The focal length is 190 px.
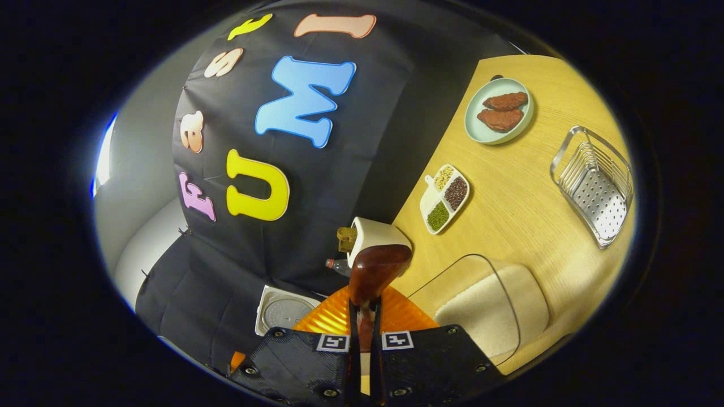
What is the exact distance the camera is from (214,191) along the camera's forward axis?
0.72 meters

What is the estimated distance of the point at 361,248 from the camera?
45.4 cm

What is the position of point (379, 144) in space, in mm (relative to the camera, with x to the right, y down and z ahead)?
(56, -232, 566)

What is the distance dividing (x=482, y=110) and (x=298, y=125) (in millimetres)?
568

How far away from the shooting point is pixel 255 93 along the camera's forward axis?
46.5 cm

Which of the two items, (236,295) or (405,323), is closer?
(405,323)

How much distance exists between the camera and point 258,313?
423mm

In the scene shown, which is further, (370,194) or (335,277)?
(335,277)

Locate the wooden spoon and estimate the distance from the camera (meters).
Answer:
(376,271), 0.080 meters

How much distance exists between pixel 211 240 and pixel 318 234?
93.5 centimetres

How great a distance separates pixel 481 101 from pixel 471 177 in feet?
0.74

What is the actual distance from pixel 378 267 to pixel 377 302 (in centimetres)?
4.1

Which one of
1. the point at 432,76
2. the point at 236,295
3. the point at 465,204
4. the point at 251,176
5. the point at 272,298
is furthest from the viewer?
the point at 236,295

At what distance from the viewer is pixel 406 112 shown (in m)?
0.49

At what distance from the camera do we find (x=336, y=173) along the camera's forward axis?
0.64 meters

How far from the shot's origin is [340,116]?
52.2 cm

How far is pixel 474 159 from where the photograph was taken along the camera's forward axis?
35.4cm

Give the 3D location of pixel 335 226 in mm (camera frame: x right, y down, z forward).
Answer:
(-116, 97, 771)
